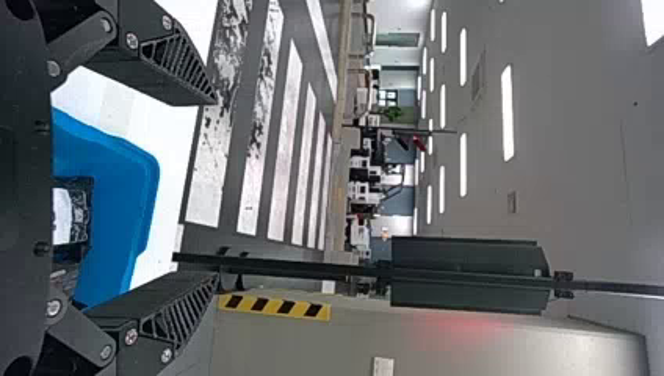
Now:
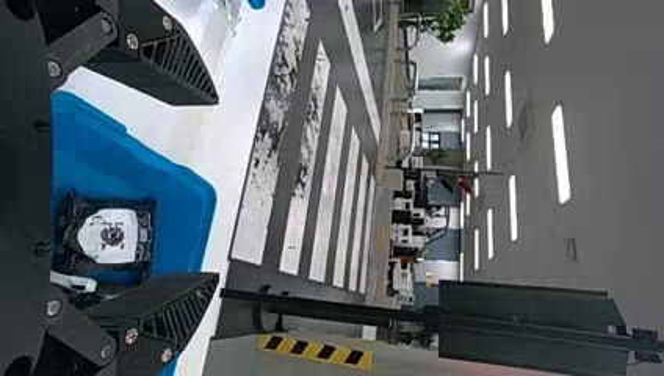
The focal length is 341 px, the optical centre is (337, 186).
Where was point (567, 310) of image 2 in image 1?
[503, 259]
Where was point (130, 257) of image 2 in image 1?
[64, 239]
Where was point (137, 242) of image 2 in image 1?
[71, 222]
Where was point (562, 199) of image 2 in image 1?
[507, 157]
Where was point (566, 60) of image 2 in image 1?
[517, 20]
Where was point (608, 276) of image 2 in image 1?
[541, 226]
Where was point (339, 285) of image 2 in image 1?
[297, 243]
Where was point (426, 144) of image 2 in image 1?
[383, 102]
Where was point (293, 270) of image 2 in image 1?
[251, 230]
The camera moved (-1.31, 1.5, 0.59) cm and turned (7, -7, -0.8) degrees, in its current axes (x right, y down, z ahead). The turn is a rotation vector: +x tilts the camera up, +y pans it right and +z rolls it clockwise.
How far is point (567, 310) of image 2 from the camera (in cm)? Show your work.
Same point in image 1: (503, 259)
Lens distortion: small
With the camera's turn undone = (503, 259) rotated by (-7, 7, 0.8) degrees = (564, 314)
Shift in y = 314 - 310 = 4 px, too small to triangulate
Depth ≈ 141.8 cm
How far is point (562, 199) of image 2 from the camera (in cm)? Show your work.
Same point in image 1: (507, 157)
Lens distortion: small
With the camera's turn undone = (507, 157) rotated by (-7, 7, 0.8) degrees = (562, 201)
Shift in y = 201 - 199 = 2 px, too small to triangulate
Depth ≈ 407.4 cm
